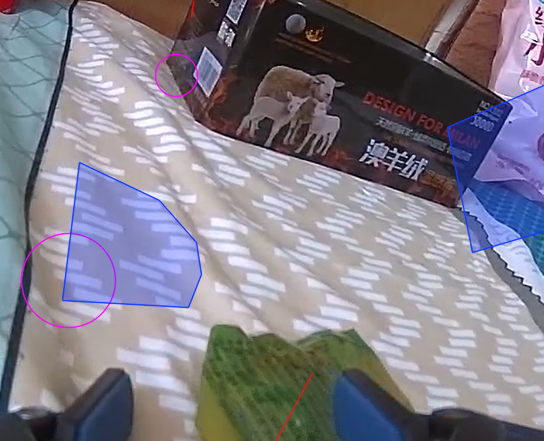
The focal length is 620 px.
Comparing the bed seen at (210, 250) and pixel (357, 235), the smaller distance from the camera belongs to the bed seen at (210, 250).
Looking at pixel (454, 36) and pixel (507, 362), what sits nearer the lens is pixel (507, 362).
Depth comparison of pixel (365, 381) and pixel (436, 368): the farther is pixel (436, 368).
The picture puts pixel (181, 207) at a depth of 24.9 cm.
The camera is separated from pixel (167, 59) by 42.0 cm.
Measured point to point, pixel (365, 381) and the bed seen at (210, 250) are 12.0 cm apart.
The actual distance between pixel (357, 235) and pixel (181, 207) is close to 10.0 cm.
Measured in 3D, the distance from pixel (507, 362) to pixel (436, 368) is 5.5 cm.
